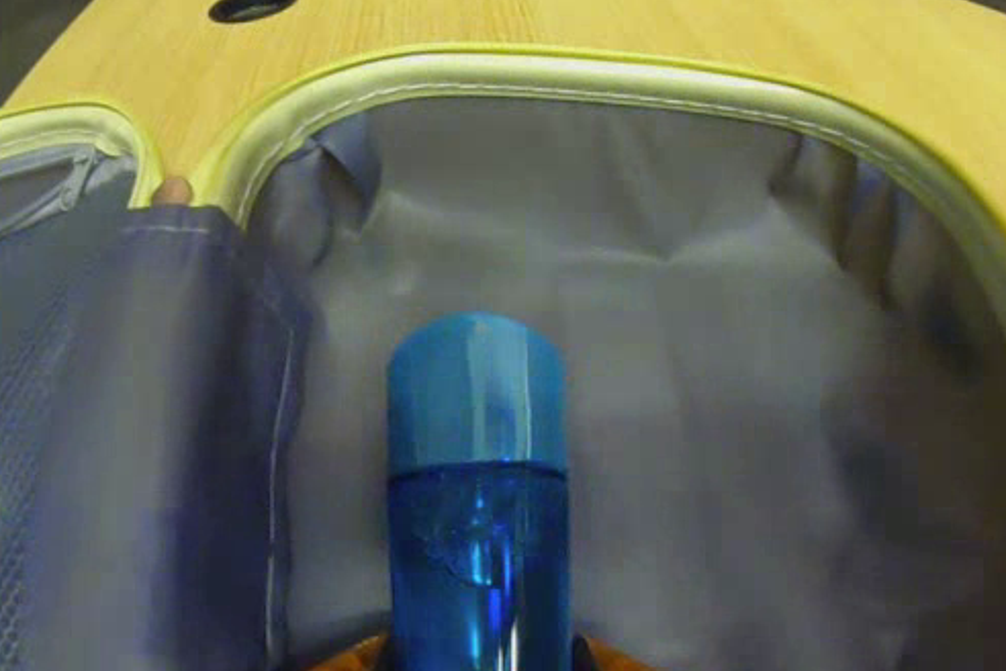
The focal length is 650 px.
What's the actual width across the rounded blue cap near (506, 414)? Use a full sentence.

To fit around the rounded blue cap near (506, 414), the fingers should spread 4.0 centimeters.

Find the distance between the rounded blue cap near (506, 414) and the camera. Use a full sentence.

Relative to the camera, the rounded blue cap near (506, 414) sits at a depth of 14.4 centimeters.

